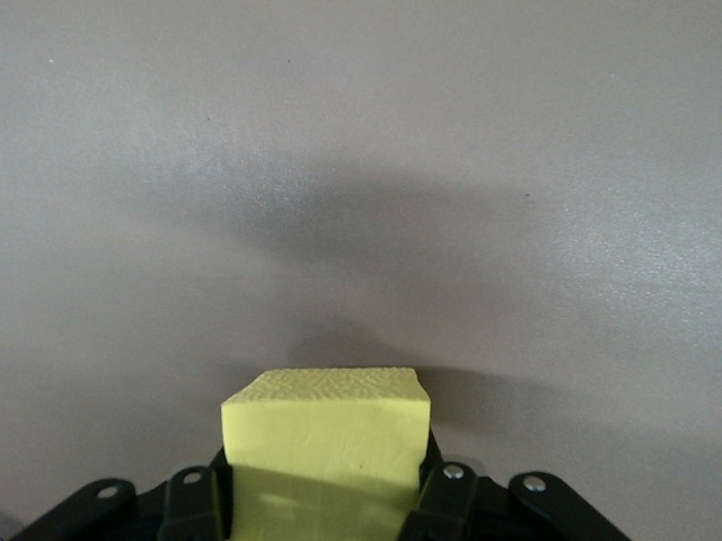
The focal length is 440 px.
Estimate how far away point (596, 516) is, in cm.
9.5
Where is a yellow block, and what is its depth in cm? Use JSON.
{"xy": [324, 444], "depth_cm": 12.2}
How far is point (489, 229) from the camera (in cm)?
17.8
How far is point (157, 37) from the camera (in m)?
0.212
